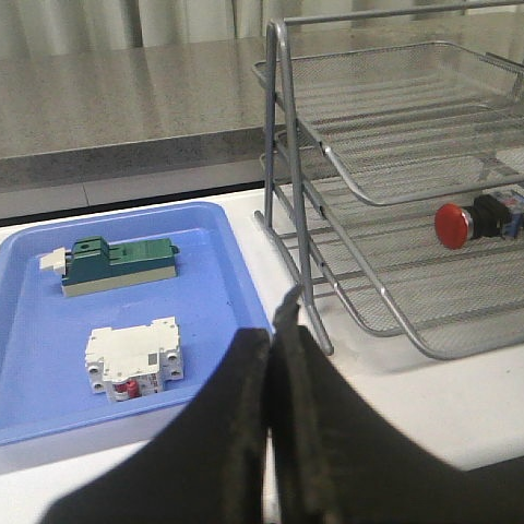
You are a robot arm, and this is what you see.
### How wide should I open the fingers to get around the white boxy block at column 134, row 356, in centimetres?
8 centimetres

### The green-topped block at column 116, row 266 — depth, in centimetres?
57 centimetres

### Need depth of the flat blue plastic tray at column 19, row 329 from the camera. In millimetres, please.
533 millimetres

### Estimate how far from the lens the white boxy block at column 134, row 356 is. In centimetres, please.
44 centimetres

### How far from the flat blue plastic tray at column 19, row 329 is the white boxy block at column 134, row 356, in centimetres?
17 centimetres

